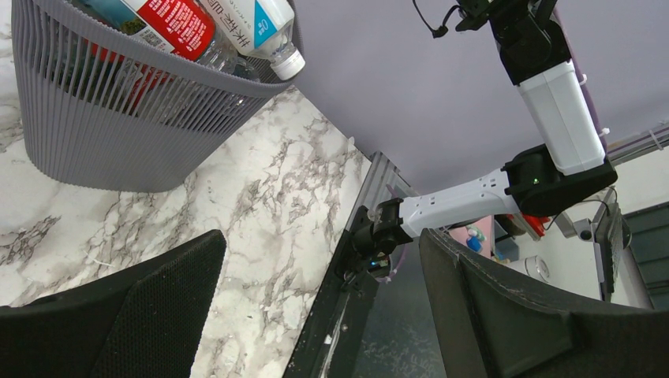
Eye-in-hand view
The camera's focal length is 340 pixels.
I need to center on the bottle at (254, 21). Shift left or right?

Left.

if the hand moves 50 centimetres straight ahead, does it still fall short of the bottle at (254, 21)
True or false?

False.

